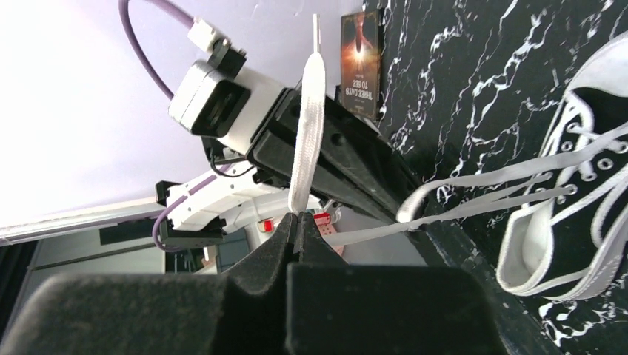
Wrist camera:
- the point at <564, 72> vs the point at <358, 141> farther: point at <564, 72>
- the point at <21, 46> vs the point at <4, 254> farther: point at <4, 254>
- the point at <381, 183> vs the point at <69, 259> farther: point at <69, 259>
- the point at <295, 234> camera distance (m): 0.112
